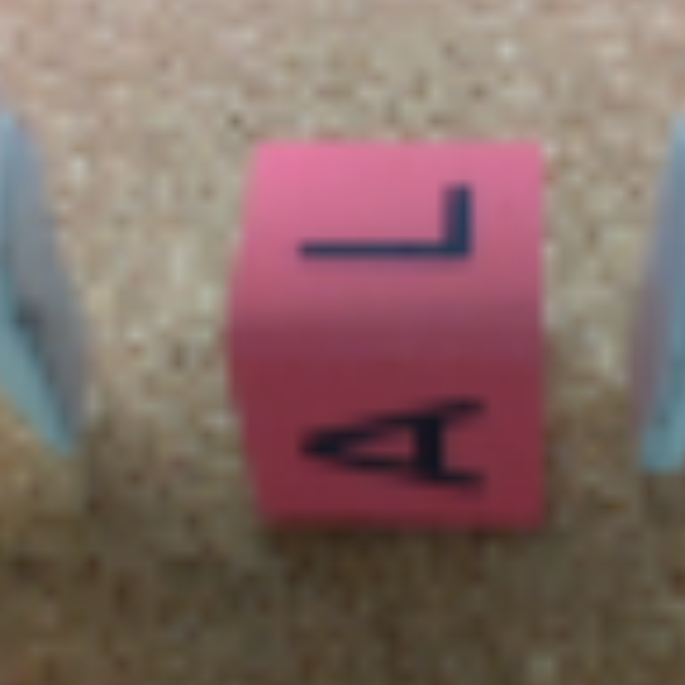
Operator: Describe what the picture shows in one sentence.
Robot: A pink block with the dark letters A and L on it sits on a speckled, cork-like surface, with a light blue gripper finger at each side of the view.
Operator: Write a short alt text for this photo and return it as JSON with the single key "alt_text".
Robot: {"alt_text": "A pink block marked with the letters A and L on a speckled tan surface, between two pale blue gripper fingers"}
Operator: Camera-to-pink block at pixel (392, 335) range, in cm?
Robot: Roughly 16.4 cm.
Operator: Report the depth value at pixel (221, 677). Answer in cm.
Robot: I'd say 17.7 cm.
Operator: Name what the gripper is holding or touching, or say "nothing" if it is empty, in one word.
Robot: Nothing
